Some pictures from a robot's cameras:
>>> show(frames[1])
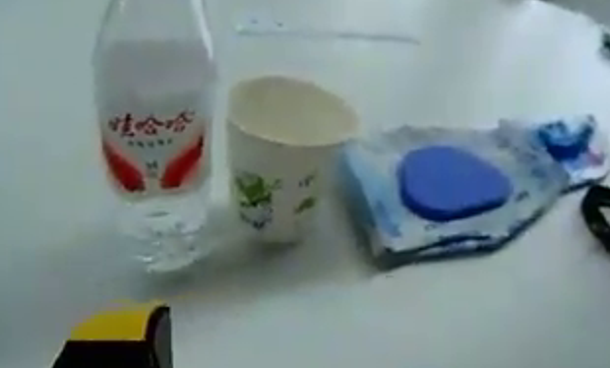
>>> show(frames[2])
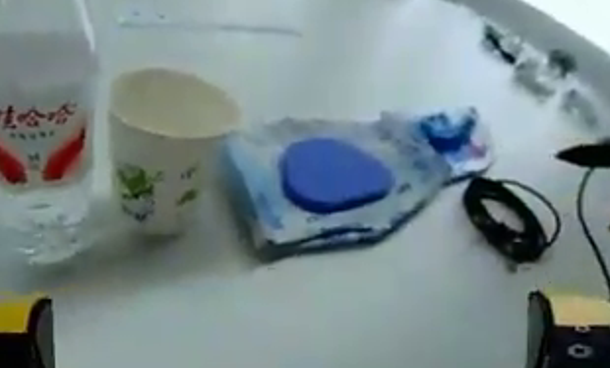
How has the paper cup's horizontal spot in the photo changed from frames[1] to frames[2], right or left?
left
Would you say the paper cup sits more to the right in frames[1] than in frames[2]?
yes
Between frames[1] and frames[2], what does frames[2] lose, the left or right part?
left
